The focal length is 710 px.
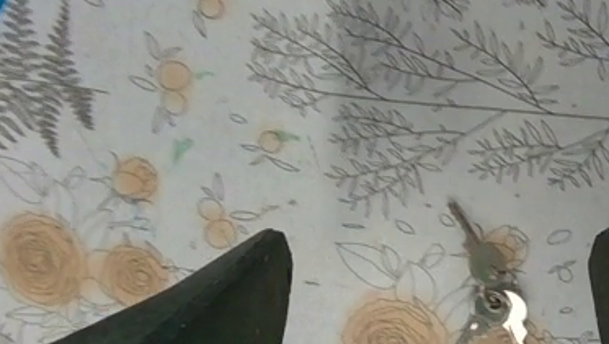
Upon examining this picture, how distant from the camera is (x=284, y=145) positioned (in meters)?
0.261

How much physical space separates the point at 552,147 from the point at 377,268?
77mm

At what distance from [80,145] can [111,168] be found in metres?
0.015

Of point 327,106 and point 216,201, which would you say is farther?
point 216,201

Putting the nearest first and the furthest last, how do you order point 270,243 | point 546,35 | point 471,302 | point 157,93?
point 270,243, point 546,35, point 471,302, point 157,93

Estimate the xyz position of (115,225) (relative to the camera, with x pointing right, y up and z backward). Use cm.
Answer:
(-7.1, -2.1, -29.3)

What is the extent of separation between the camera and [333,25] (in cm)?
24.5

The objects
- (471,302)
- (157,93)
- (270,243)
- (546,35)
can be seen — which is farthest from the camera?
(157,93)

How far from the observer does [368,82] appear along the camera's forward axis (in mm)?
245

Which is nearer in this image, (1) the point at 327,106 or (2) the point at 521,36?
(2) the point at 521,36

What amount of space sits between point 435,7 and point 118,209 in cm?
14.5

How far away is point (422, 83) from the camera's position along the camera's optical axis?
0.239 meters

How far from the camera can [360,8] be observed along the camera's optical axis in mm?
241

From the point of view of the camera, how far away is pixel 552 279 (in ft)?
0.781

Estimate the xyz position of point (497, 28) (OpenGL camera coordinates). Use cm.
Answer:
(6.4, 4.8, -22.6)

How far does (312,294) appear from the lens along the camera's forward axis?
271mm

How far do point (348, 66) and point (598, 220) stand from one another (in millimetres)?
101

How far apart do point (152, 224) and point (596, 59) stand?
17.6 centimetres

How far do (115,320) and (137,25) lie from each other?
18.5cm

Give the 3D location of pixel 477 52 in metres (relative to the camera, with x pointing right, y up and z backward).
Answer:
(0.058, 0.040, -0.230)

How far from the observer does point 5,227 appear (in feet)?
1.016

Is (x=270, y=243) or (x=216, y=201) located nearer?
(x=270, y=243)

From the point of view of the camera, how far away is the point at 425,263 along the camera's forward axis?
0.253m
